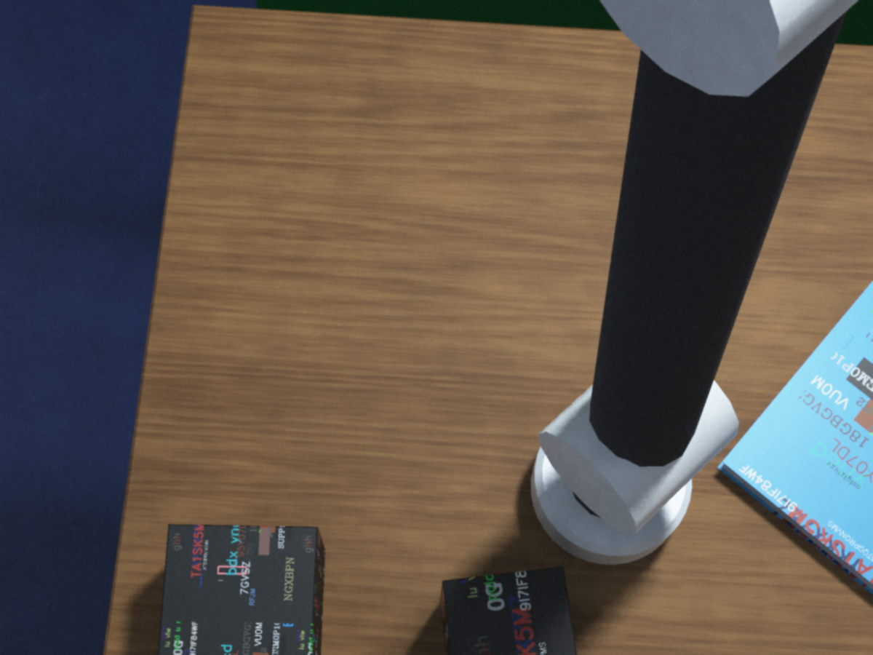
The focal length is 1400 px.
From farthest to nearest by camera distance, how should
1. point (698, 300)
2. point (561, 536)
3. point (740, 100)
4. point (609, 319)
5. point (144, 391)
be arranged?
point (144, 391) > point (561, 536) > point (609, 319) > point (698, 300) > point (740, 100)

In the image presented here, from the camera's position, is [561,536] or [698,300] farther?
[561,536]

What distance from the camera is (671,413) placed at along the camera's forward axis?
588 millimetres

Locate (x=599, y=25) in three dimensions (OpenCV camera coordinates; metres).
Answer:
(0.146, -0.271, 1.255)

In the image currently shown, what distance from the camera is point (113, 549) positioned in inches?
68.00

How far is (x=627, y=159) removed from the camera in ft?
1.440

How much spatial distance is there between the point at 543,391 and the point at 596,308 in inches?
2.45

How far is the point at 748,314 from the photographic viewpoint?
0.841 m

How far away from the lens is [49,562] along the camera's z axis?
1.721 metres

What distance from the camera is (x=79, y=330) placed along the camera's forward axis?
1.822 metres

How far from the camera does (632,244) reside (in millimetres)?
469

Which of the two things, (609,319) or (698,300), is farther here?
(609,319)

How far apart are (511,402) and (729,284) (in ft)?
1.151

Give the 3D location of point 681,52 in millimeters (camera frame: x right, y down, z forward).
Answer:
(59, -67, 339)

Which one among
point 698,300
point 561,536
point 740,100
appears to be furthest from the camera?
point 561,536

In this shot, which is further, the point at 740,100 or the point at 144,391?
the point at 144,391

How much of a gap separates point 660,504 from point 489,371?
0.182 m

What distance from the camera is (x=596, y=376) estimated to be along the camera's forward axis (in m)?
0.607

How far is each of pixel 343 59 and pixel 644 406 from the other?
1.317ft

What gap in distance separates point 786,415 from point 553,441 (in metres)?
0.195

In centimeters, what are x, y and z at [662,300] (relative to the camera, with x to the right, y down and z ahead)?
(7.9, -0.9, 48.8)

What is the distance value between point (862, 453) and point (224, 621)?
371 mm

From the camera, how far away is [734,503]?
80.2 cm
